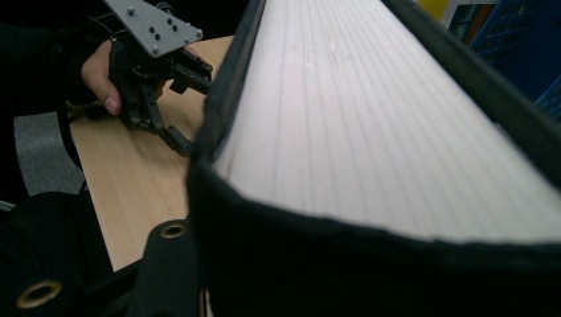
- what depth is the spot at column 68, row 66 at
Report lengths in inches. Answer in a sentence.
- The spot at column 68, row 66 lies at roughly 12.3 in from the camera.
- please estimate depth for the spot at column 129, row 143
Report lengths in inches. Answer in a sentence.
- Along the camera's viewing axis, the spot at column 129, row 143 is 13.3 in out.
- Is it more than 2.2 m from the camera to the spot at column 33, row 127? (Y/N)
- N.
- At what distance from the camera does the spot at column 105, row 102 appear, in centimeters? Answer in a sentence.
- From where the picture was taken, the spot at column 105, row 102 is about 29.6 cm away.
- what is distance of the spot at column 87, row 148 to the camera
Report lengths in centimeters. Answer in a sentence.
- The spot at column 87, row 148 is at a depth of 32.8 cm.
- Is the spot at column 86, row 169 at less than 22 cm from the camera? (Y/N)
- N.
